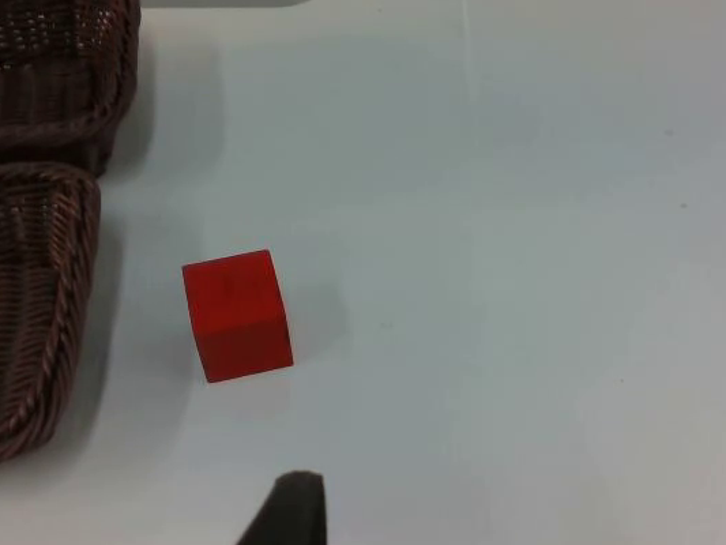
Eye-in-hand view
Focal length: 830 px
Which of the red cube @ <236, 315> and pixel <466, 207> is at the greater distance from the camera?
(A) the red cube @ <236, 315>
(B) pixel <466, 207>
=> (B) pixel <466, 207>
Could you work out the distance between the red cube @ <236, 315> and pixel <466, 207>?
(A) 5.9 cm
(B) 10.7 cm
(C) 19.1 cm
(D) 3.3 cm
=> (C) 19.1 cm
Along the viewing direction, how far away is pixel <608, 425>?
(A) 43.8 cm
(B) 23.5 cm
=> (A) 43.8 cm
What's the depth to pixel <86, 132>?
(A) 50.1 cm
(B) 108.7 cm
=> (A) 50.1 cm
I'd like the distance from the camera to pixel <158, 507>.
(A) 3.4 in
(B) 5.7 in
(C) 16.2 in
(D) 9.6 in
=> (C) 16.2 in
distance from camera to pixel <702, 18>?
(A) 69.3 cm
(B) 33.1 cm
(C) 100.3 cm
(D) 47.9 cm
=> (A) 69.3 cm
